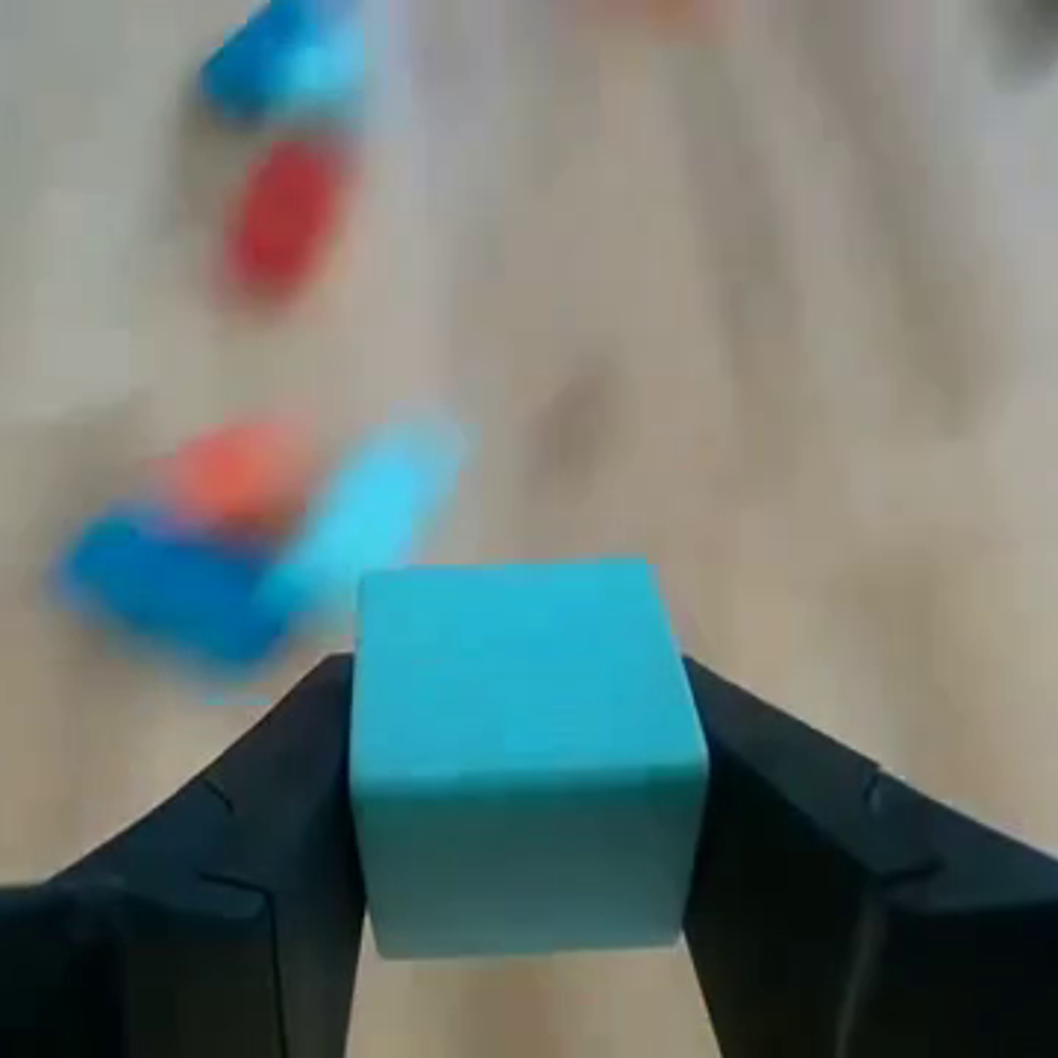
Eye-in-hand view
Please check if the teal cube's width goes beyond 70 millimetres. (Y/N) N
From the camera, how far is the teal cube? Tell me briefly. 80 millimetres.
